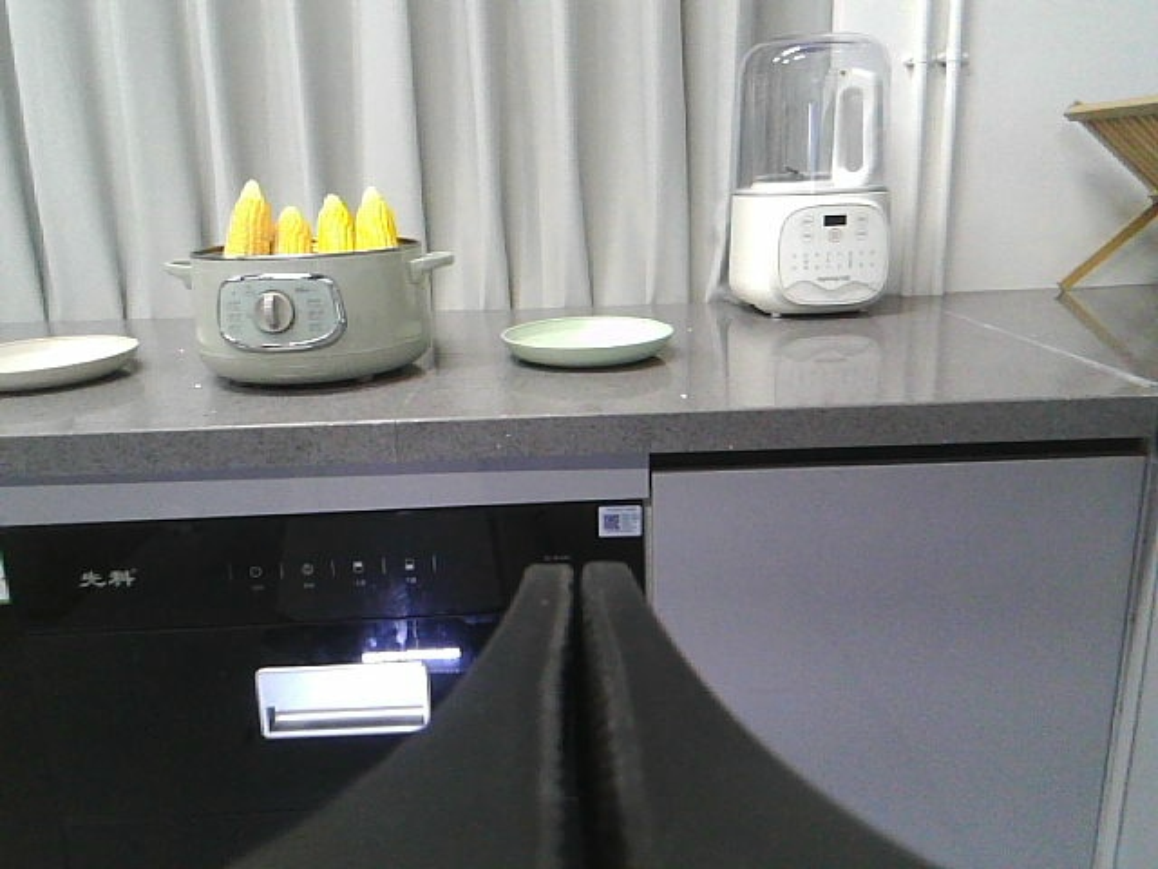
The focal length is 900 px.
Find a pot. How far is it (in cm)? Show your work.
Location: (303, 317)
Opposite edges: (194, 317), (431, 308)
Span in pixels = sqrt((431 - 194)**2 + (317 - 308)**2) = 237 px
Actual span ~ 23.7 cm
Distance from the camera = focal length * actual span / span in pixels = 900 * 23.7 / 237 = 90.0 cm
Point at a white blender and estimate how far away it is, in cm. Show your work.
Location: (809, 194)
Opposite edges: (809, 37), (809, 312)
Span in pixels = 312 - 37 = 275 px
Actual span ~ 36.9 cm
Distance from the camera = focal length * actual span / span in pixels = 900 * 36.9 / 275 = 120.8 cm
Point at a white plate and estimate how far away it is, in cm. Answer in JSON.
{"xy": [98, 357], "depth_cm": 97.0}
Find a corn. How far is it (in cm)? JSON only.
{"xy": [250, 221], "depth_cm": 99.1}
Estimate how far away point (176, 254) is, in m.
1.39
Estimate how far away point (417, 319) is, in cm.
95.8
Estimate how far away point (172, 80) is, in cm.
134.4
